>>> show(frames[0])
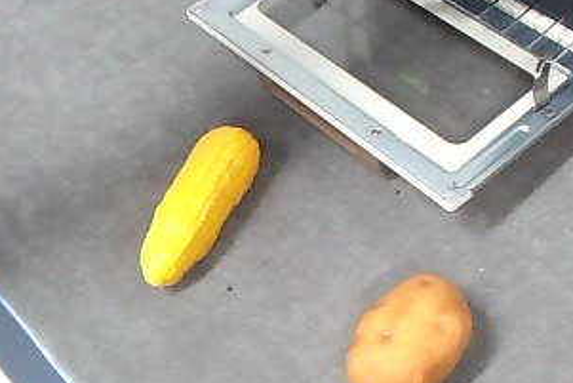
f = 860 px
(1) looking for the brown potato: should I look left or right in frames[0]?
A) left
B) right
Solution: B)
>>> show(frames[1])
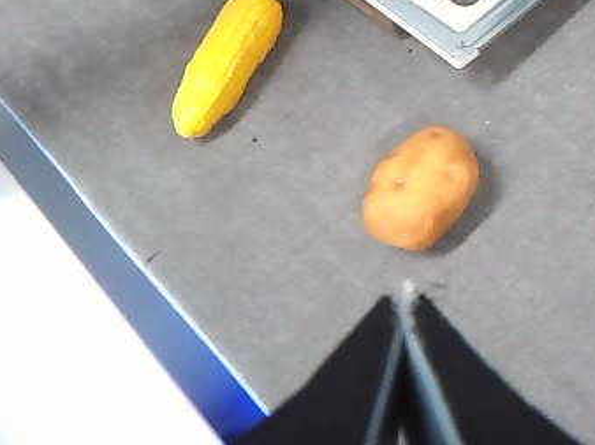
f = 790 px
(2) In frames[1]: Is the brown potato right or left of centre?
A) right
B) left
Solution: A)
